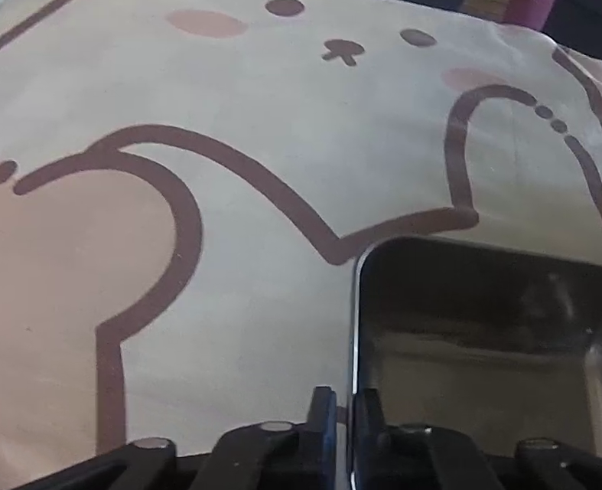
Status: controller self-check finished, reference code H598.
Give me the depth of the square metal tray @ (x=510, y=322). Tell me briefly.
211 mm, roughly.

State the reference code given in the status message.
The reference code is H598.

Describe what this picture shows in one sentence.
A gripper's dark jaws are at the edge of a shiny metal tray, which sits on a pale surface printed with a brown-outlined cartoon design.

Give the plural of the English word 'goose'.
The plural of 'goose' is 'geese'.

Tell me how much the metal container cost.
Can't tell from the photo.

